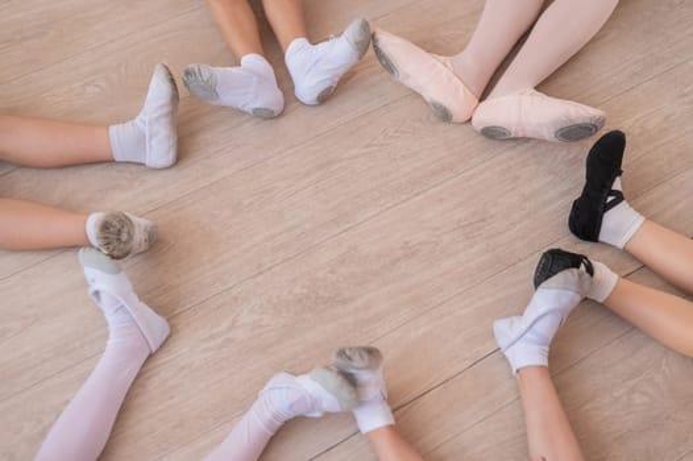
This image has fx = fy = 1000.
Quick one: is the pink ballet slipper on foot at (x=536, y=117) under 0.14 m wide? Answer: Yep.
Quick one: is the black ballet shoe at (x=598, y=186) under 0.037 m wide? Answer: Nope.
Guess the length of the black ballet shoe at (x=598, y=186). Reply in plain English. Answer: The estimated length of the black ballet shoe at (x=598, y=186) is 0.17 m.
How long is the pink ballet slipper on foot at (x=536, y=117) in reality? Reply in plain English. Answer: In the real world, the longest dimension of the pink ballet slipper on foot at (x=536, y=117) is about 0.21 m.
